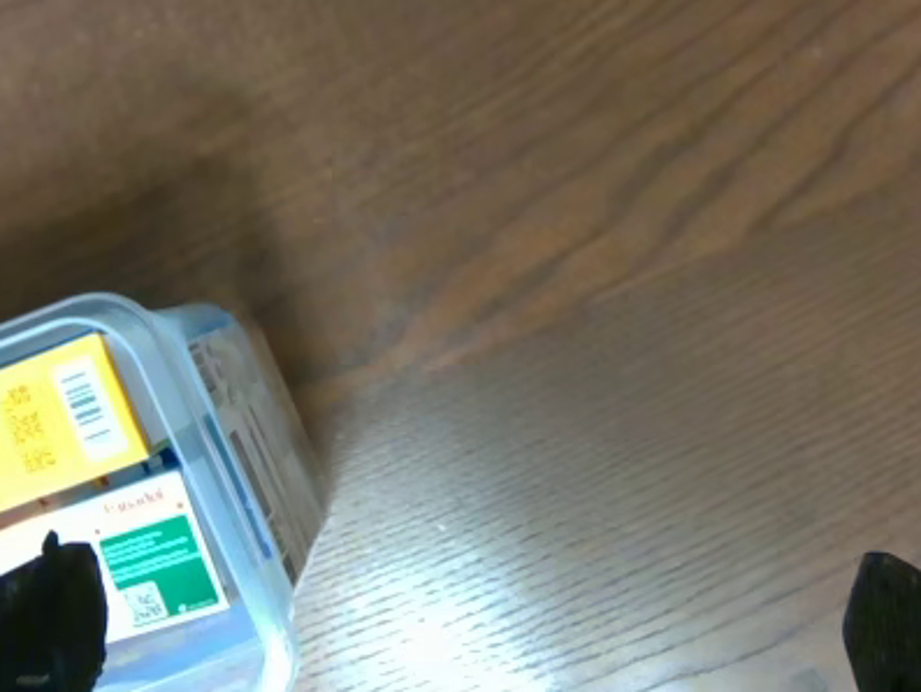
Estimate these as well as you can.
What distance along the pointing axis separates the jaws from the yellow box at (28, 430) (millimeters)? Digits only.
114
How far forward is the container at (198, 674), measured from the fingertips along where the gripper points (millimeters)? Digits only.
113
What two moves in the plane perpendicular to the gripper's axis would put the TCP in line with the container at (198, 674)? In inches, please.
3.8 left / 5.6 down
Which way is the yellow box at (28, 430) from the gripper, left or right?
left
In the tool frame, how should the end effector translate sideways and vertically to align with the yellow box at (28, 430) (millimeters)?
131 left / 45 down
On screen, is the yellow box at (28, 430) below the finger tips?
no
